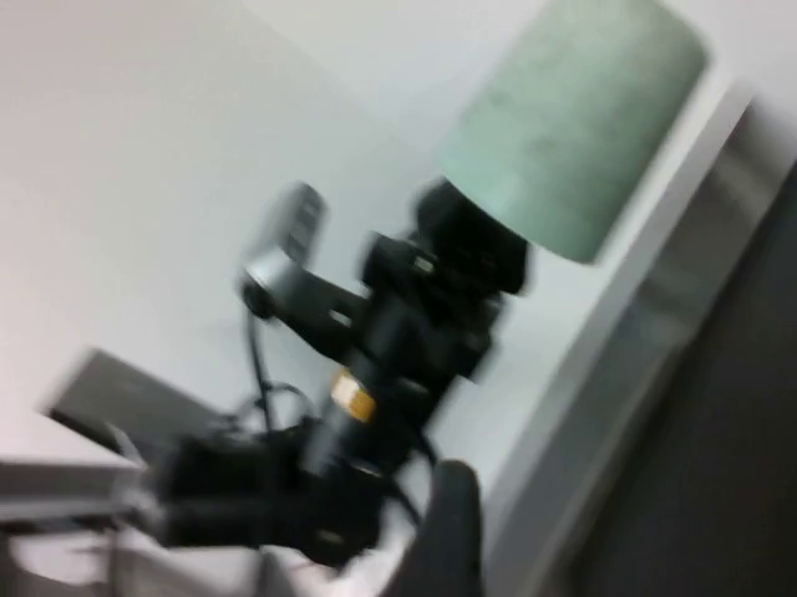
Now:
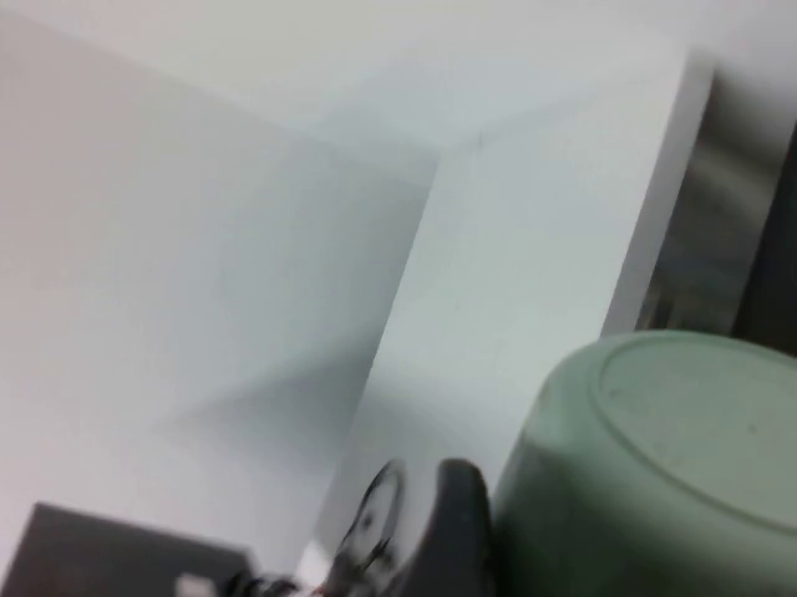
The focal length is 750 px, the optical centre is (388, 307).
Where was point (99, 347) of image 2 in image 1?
[167, 225]
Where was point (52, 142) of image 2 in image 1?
[177, 44]
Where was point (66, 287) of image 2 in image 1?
[155, 167]
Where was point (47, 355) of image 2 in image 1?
[124, 218]
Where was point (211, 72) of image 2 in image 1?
[322, 21]
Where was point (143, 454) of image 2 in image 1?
[179, 329]
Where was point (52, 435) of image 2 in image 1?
[108, 288]
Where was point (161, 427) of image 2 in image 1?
[200, 310]
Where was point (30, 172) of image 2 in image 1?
[153, 63]
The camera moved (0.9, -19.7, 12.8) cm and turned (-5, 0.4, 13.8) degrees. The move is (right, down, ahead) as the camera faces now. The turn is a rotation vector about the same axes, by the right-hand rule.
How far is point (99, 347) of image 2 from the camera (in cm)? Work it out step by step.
Same point in image 1: (167, 225)
Lens distortion: small
With the camera's turn undone = (167, 225) rotated by (5, -0.4, -13.8) degrees = (138, 215)
Disparity in y = 215 - 347 = -132 px
Pixels from centre = 215 - 307 = -92 px
Depth = (focal length × move down - pixels from centre × move ahead) / disparity = (750 × (-19.7) - (-92) × 12.8) / (-132) = (-14775 - (-1177.6)) / (-132) = -13597.4 / (-132) = 103.0 cm
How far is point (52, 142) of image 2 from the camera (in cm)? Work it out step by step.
Same point in image 1: (177, 44)
Lens distortion: small
With the camera's turn undone = (177, 44) rotated by (5, -0.4, -13.8) degrees = (98, 30)
Disparity in y = 30 - 142 = -112 px
Pixels from centre = 30 - 307 = -277 px
Depth = (focal length × move down - pixels from centre × move ahead) / disparity = (750 × (-19.7) - (-277) × 12.8) / (-112) = (-14775 - (-3545.6)) / (-112) = -11229.4 / (-112) = 100.3 cm
